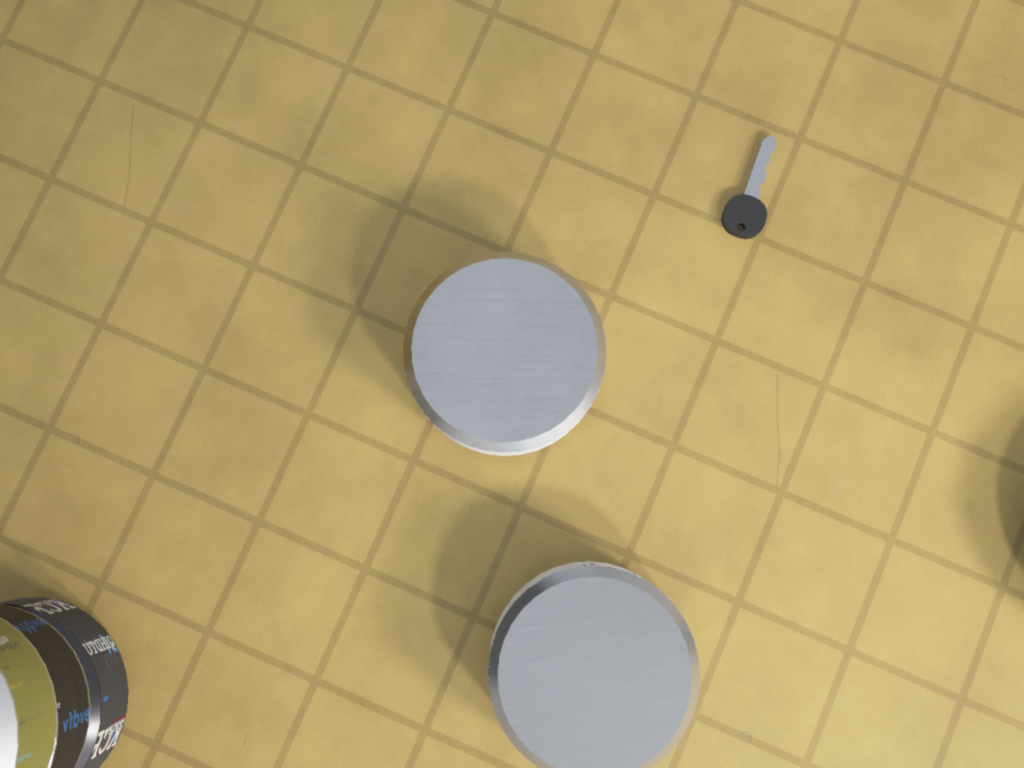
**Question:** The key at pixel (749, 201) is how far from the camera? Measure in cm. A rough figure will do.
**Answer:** 43

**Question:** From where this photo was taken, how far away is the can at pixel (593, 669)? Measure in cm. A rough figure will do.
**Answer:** 37

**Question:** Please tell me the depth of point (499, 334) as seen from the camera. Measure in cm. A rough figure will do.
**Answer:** 39

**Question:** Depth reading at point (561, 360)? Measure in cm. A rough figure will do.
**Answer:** 39

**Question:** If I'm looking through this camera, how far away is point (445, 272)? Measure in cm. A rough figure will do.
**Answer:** 39

